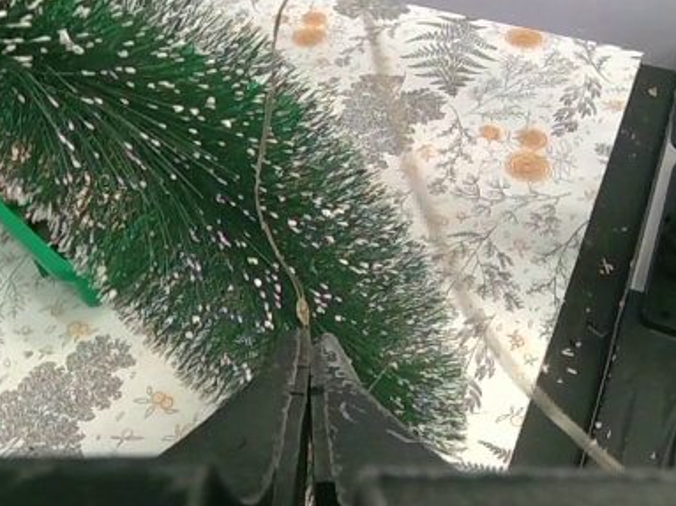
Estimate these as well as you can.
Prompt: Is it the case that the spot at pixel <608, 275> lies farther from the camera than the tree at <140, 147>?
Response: Yes

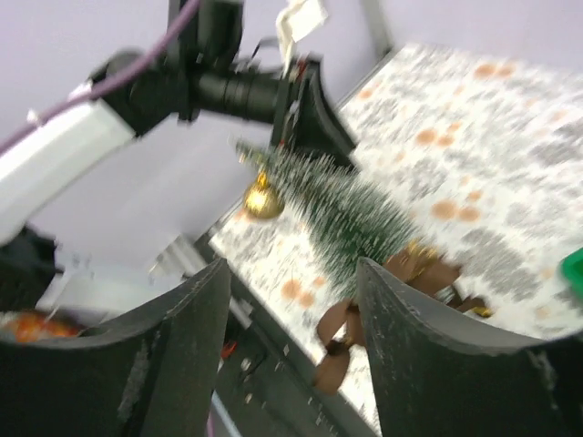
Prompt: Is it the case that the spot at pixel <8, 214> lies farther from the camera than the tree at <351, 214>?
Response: Yes

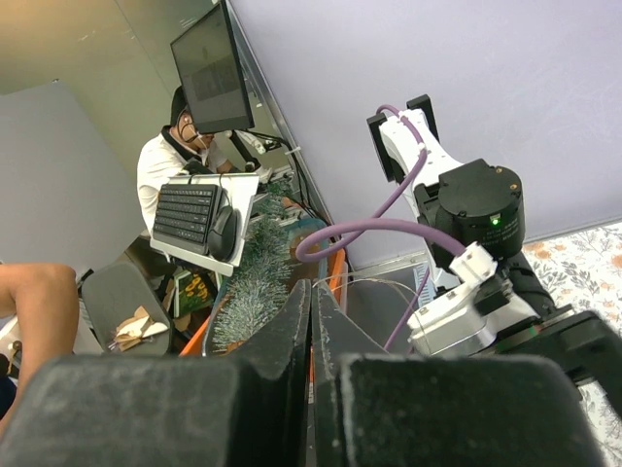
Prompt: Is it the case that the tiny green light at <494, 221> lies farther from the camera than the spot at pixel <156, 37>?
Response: No

